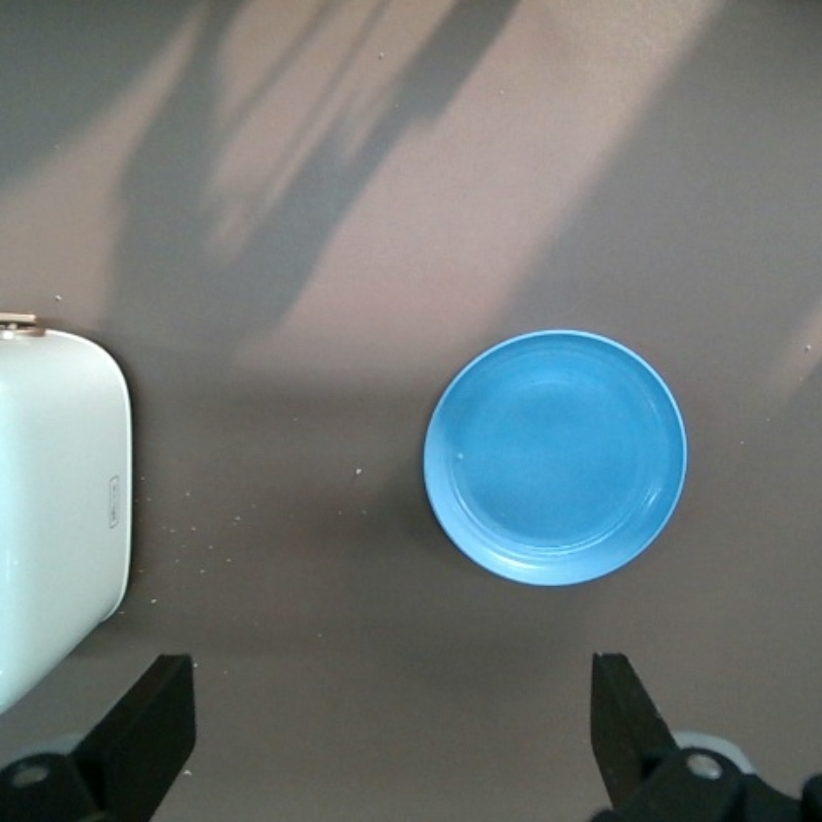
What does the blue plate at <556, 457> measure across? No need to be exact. 20 cm
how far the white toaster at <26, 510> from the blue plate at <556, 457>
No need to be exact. 36 cm
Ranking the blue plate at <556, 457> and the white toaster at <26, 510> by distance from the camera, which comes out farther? The blue plate
